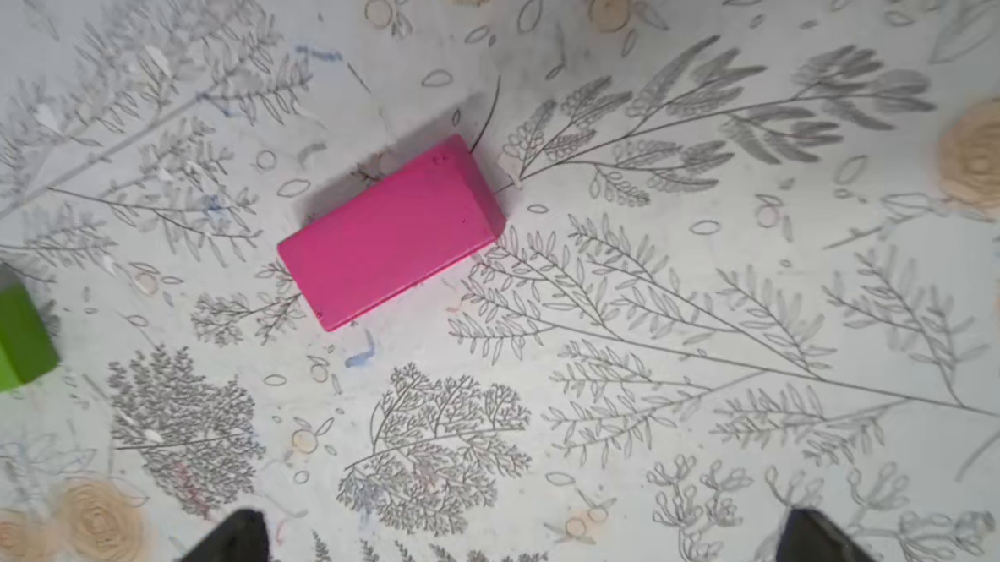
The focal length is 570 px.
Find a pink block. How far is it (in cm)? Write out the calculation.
Position in the image: (392, 232)
Endpoints: (301, 292), (485, 181)
Size in pixels = sqrt((485 - 301)^2 + (292 - 181)^2) = 215 px
Physical size: about 6.2 cm
Distance = focal length * physical size / size in pixels = 570 * 6.2 / 215 = 16.4 cm
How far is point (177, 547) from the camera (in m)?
0.215
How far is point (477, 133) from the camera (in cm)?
16.3
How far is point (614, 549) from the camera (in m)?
0.188
